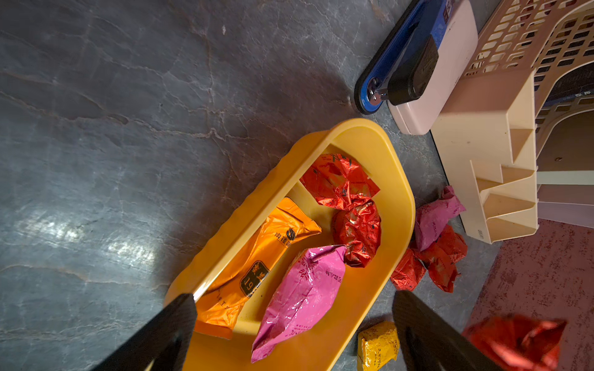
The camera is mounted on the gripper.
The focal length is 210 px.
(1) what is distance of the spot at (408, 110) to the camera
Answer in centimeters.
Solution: The depth is 24.7cm.
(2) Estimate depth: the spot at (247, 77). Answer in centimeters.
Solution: I'd estimate 17.5cm.
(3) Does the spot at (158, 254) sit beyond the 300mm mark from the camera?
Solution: no
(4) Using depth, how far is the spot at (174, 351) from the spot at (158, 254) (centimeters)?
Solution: It comes to 10.5cm.
